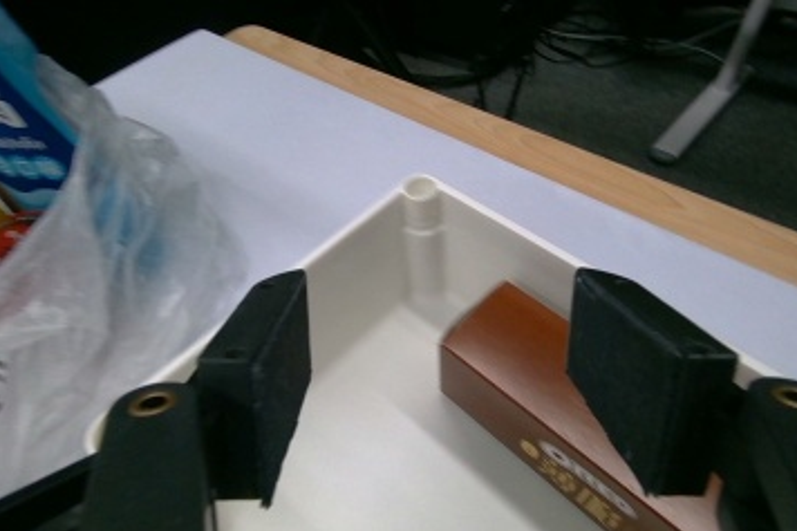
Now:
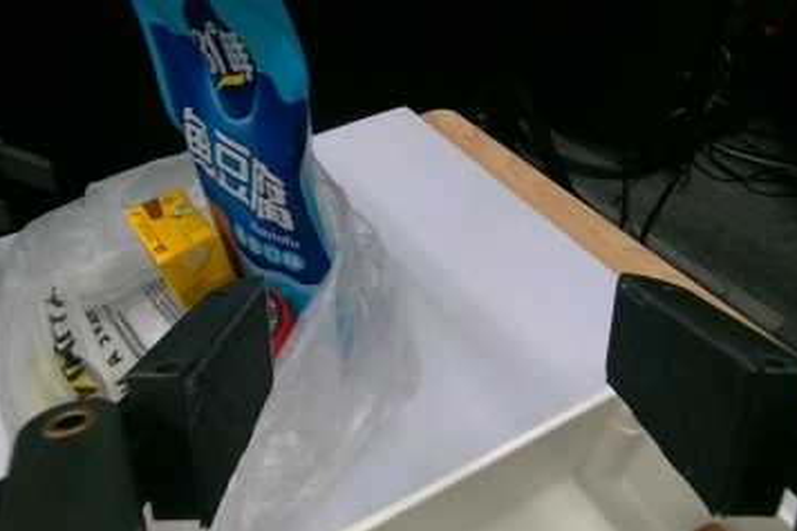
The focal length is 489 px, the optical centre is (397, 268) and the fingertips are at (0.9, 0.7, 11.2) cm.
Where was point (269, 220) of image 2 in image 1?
out of view
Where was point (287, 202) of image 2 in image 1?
out of view
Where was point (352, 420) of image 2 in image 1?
[158, 308]
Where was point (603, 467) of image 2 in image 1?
[426, 285]
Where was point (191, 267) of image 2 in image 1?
out of view
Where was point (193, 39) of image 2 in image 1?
out of view
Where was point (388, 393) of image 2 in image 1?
[209, 284]
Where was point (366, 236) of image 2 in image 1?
[150, 140]
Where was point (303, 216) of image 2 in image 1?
[21, 101]
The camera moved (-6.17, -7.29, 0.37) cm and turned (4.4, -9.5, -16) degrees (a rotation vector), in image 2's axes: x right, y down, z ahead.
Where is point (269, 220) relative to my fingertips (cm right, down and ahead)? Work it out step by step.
In image 1: out of view, so can't triangulate
Estimated depth ≈ 27.3 cm
Right of the camera = (x - centre x) × depth / focal length = (269 - 397) × 27.3 / 489 = -7.1 cm
Down from the camera = (y - centre y) × depth / focal length = (220 - 268) × 27.3 / 489 = -2.7 cm
Offset = (right, down, depth) - fingertips = (-7.1, -2.7, 27.3) - (0.9, 0.7, 11.2) = (-8.0, -3.4, 16.1) cm
Is that point where the fingertips would close? no
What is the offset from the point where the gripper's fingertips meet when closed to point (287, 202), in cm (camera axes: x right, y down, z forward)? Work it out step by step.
In image 1: out of view, so can't triangulate
Estimated depth ≈ 25.4 cm
Right of the camera = (x - centre x) × depth / focal length = (287 - 397) × 25.4 / 489 = -5.7 cm
Down from the camera = (y - centre y) × depth / focal length = (202 - 268) × 25.4 / 489 = -3.4 cm
Offset = (right, down, depth) - fingertips = (-5.7, -3.4, 25.4) - (0.9, 0.7, 11.2) = (-6.6, -4.1, 14.2) cm
Is that point where the fingertips would close? no
